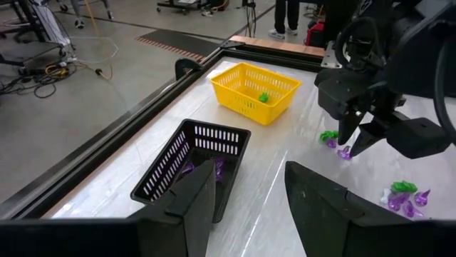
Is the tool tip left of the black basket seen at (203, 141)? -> No
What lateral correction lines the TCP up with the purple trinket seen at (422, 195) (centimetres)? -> right by 25.6
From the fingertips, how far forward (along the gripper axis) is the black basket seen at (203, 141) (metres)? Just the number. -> 0.257
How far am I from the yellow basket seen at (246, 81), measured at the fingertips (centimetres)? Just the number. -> 44.7
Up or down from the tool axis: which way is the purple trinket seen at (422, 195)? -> down
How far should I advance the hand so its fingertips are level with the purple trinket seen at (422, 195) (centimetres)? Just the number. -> 17.2
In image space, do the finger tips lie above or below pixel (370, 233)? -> Above
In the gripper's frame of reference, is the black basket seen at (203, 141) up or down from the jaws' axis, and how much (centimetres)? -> down by 9.3
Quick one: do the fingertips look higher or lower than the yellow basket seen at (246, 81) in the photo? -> Lower
